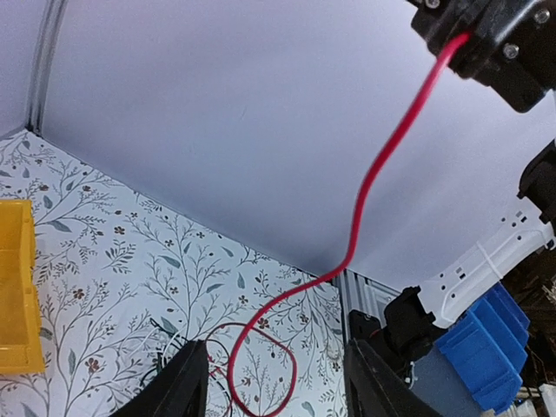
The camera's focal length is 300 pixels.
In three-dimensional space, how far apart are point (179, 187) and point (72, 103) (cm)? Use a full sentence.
The distance from point (179, 187) to point (72, 103) is 28.3cm.

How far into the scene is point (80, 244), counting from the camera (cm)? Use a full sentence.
Seen from the camera, point (80, 244) lies at a depth of 33.8cm.

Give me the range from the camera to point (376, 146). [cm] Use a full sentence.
The camera sees point (376, 146) at a depth of 47.6cm.

